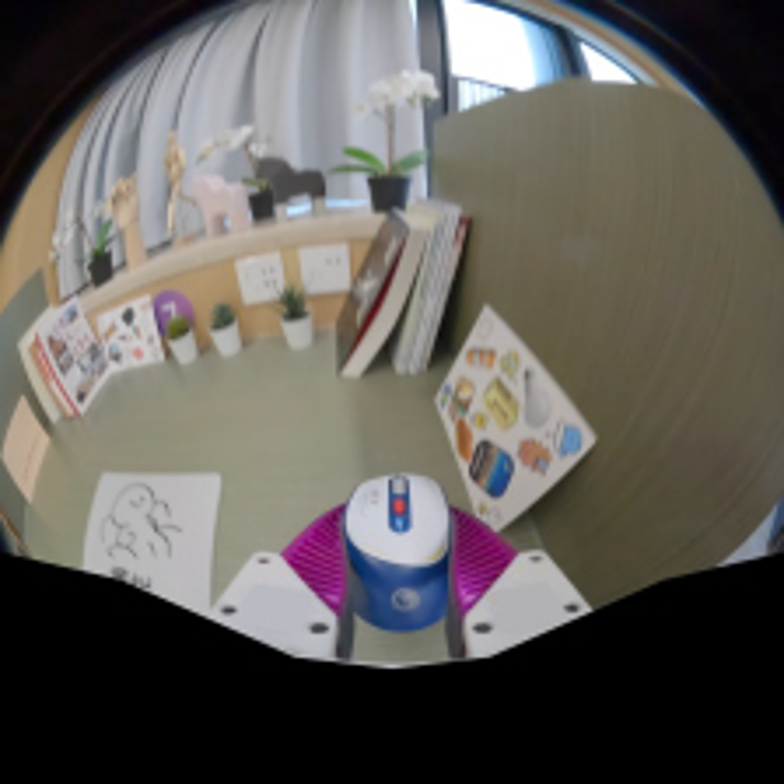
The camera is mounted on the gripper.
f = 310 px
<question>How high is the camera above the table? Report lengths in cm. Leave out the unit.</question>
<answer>28.2</answer>
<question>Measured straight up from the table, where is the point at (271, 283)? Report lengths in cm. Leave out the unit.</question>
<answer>11.0</answer>
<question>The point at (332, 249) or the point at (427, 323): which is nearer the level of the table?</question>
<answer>point at (427, 323)</answer>
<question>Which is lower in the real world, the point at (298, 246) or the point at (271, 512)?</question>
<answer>point at (271, 512)</answer>
